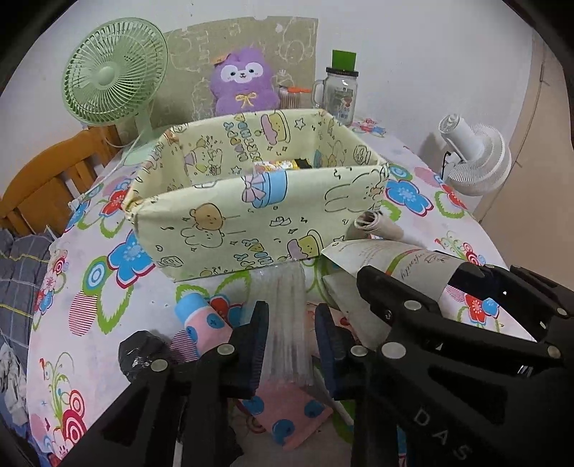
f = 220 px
Measured point to point, the pink blue-dotted rolled cloth at column 203, row 319 and pixel column 246, row 261 are 62mm apart.
Measured point to point, pixel column 182, row 196 and the yellow cartoon-print fabric box at column 252, row 212 are 46mm apart.
Measured point to point, pixel column 463, row 156 and pixel column 263, row 113 are 669mm apart.
Measured point to point, pixel column 361, row 258 and pixel column 100, row 227 are 350mm apart.
The camera is separated from pixel column 361, row 258 by 133mm.
